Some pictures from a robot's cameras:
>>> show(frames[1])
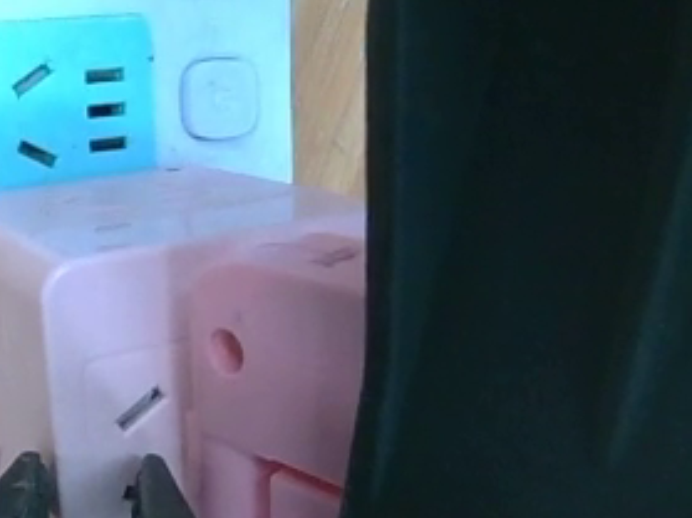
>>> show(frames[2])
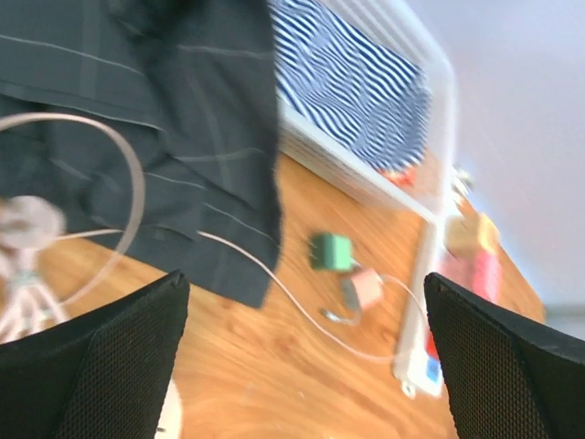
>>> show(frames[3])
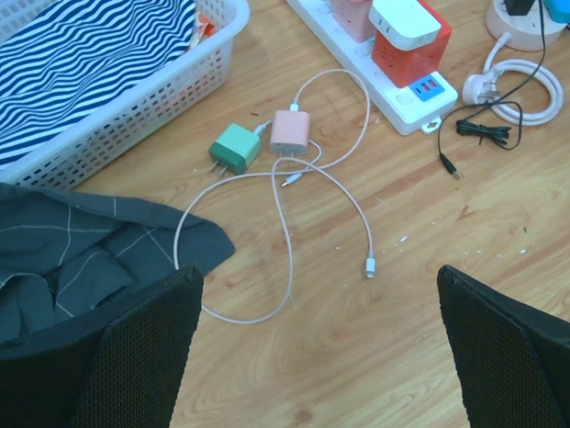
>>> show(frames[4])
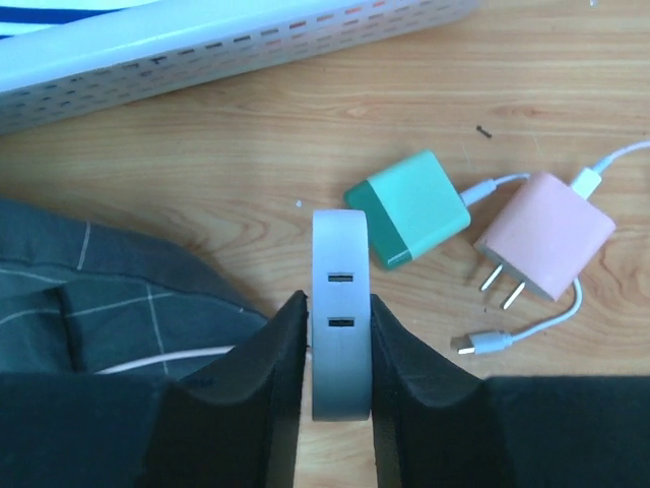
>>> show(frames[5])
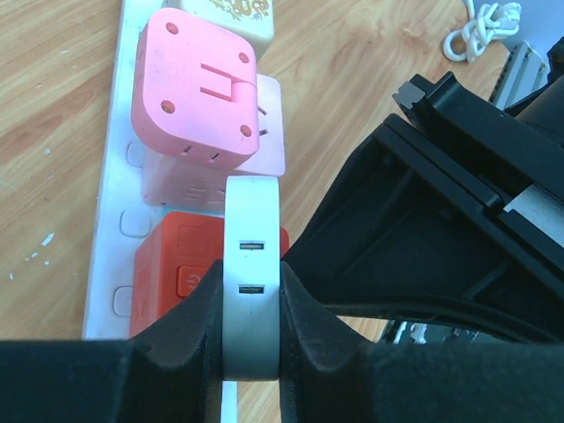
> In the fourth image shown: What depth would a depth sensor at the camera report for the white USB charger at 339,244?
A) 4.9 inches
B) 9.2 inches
A)
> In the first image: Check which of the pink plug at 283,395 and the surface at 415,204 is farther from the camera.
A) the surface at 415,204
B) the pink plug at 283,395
B)
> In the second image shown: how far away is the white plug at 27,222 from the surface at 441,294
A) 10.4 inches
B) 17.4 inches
A)
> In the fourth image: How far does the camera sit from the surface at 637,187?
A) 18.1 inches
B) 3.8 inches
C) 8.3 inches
C)
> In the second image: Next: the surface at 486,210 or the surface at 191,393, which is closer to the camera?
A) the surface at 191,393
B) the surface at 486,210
A)
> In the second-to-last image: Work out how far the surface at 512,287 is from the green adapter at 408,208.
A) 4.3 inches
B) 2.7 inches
B)
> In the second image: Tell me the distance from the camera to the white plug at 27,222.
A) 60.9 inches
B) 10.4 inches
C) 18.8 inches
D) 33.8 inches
B)
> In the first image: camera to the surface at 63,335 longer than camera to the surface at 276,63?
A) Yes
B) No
B)
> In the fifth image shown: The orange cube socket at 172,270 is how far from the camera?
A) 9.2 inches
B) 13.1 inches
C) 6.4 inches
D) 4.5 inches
C)
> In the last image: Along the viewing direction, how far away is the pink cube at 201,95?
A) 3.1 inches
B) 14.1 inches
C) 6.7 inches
C)
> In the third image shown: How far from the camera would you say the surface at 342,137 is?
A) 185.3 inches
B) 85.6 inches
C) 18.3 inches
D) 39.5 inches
C)
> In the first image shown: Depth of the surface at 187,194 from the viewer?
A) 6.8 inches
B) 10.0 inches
A)
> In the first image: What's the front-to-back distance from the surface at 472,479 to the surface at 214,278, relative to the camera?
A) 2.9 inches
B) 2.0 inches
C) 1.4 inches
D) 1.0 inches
C)
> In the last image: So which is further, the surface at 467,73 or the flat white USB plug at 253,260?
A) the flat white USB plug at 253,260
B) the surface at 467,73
B)
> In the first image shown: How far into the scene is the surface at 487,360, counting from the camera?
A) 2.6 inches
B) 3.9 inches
B)
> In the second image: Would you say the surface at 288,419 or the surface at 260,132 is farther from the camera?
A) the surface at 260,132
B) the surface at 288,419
B)
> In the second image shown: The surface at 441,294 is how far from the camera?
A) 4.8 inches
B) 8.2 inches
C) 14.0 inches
A)
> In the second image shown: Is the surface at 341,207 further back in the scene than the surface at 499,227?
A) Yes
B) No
B)
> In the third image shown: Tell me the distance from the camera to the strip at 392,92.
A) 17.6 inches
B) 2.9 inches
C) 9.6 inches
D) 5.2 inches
A)
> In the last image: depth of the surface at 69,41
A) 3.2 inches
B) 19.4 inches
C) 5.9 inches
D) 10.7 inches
D)
